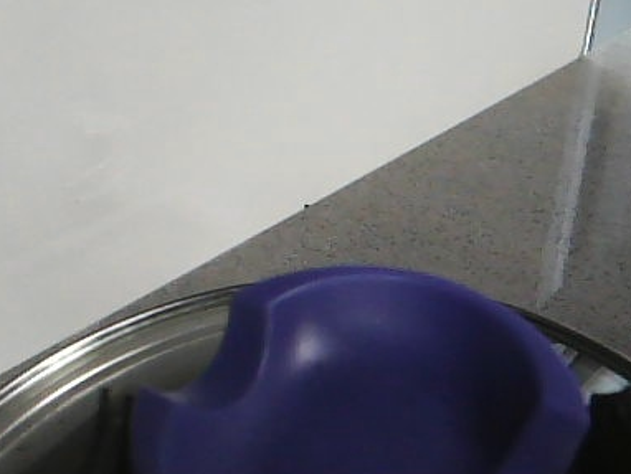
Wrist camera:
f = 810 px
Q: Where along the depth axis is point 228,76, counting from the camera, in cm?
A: 42.3 cm
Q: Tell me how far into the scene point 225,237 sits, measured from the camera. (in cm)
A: 47.3 cm
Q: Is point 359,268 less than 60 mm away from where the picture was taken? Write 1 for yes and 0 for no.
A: 0
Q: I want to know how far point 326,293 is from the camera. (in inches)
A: 5.1 in
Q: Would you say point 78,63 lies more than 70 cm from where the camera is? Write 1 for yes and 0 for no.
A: 0
